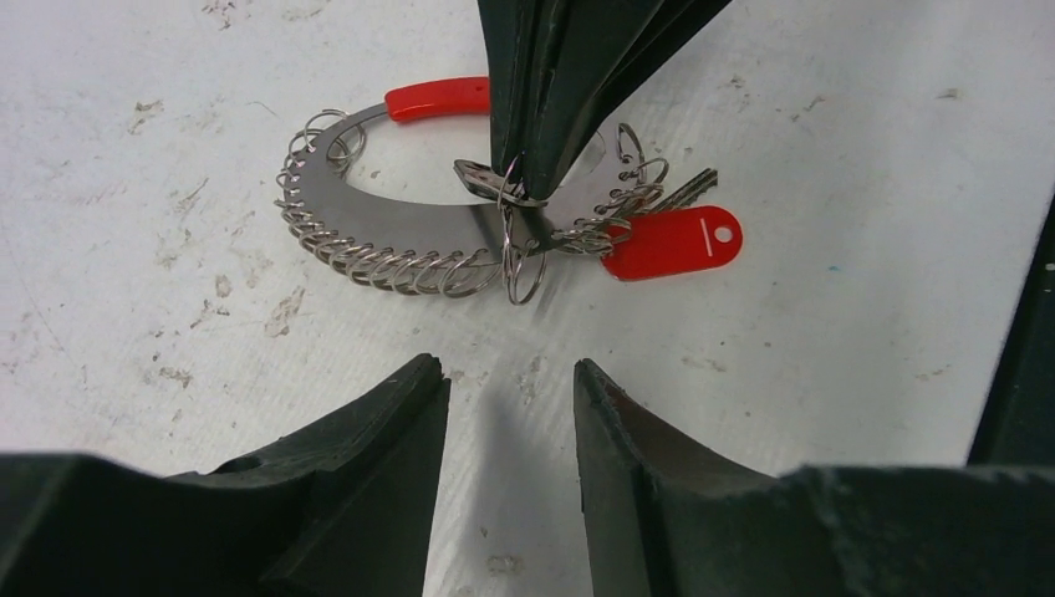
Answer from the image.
Looking through the camera, the red tag at x=683, y=241 is about 19 cm away.
The width of the red tag at x=683, y=241 is 2 cm.
Taking its longest dimension, the red tag at x=683, y=241 measures about 4 cm.
